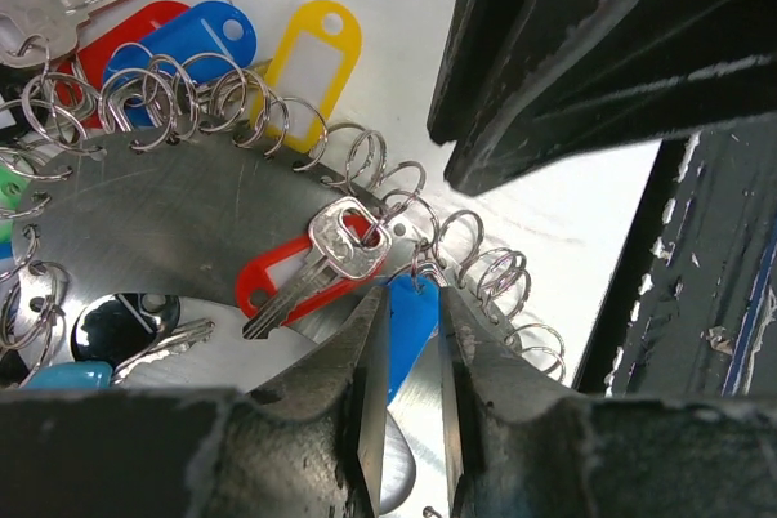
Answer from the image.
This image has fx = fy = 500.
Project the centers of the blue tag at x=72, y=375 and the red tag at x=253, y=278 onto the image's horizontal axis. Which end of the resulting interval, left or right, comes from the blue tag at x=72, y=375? Left
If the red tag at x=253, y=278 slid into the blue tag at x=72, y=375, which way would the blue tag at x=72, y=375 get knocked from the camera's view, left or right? Left
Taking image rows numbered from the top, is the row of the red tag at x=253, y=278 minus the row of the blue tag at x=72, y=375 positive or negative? Negative
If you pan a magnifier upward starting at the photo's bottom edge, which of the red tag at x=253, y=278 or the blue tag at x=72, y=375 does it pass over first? The blue tag
